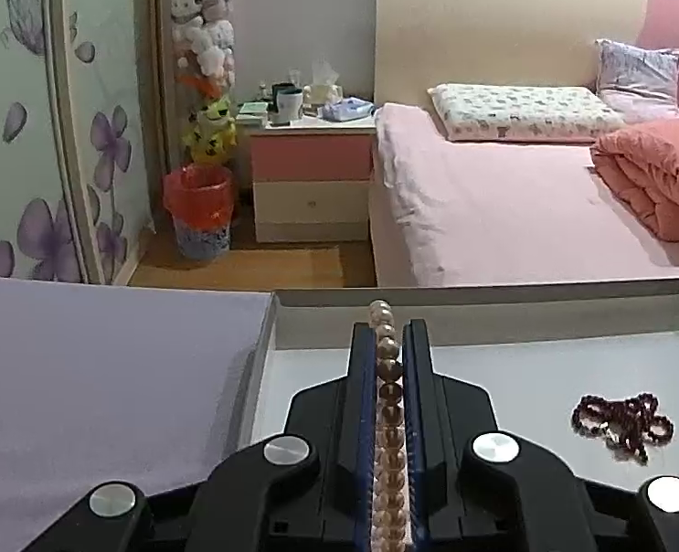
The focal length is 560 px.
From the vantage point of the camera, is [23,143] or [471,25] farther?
[471,25]

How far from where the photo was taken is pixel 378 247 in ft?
5.664

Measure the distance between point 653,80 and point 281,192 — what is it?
1569mm

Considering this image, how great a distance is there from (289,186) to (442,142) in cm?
58.8

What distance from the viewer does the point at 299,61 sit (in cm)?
211.8

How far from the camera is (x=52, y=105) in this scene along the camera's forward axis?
133.2cm

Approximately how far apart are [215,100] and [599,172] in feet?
4.559

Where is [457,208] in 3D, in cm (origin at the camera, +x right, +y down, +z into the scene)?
(28.3, -16.0, 133.1)

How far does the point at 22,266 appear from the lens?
1.235 meters

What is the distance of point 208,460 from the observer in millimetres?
297

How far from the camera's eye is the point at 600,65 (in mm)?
2000

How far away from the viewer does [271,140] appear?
1945 mm

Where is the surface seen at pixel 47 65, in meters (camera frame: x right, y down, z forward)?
(-0.784, -0.522, 1.269)

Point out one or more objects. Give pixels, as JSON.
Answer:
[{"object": "pink pearl bracelet", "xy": [388, 428]}]

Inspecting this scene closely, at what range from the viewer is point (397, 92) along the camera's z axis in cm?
211.3

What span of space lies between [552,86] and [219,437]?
85.81 inches

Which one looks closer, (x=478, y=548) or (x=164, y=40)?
(x=478, y=548)
